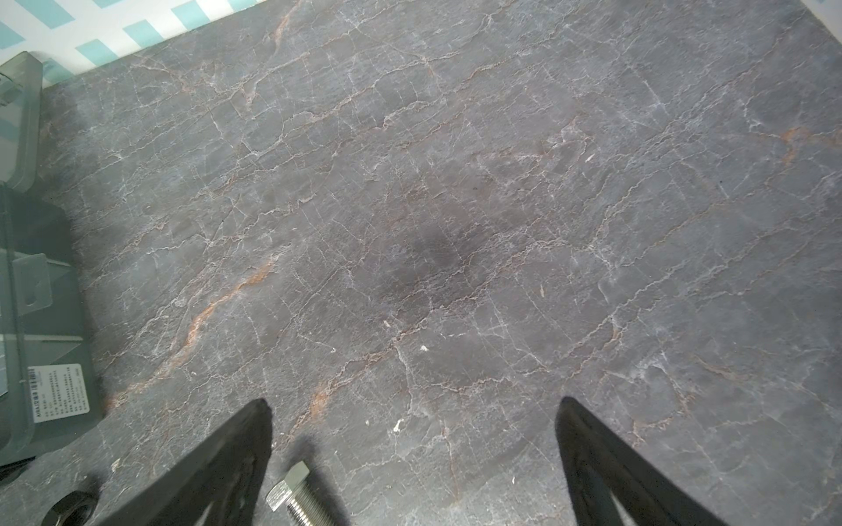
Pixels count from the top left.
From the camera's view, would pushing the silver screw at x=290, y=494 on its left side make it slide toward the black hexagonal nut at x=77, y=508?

no

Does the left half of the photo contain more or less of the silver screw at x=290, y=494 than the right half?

more

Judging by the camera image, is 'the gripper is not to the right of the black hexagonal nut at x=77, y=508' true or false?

false

